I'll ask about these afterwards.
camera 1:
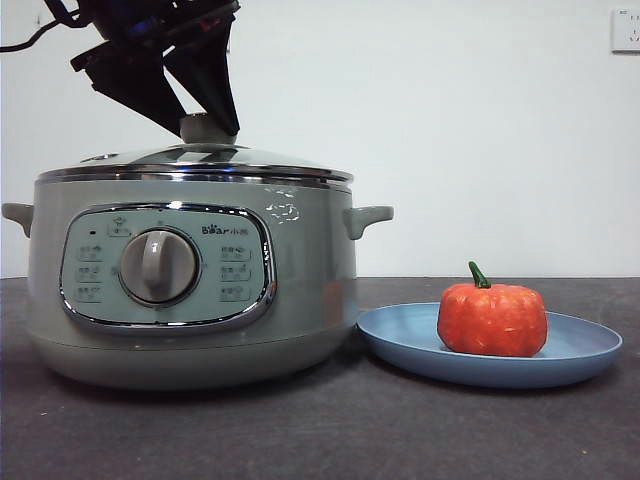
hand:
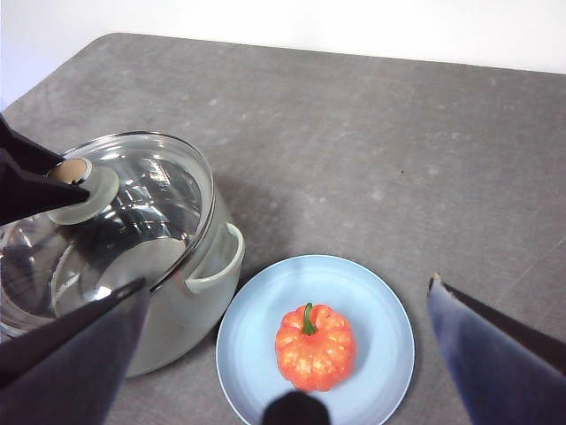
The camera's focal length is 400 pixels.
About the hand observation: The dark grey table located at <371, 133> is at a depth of 62.4cm.
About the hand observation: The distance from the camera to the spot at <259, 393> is 39.7cm.
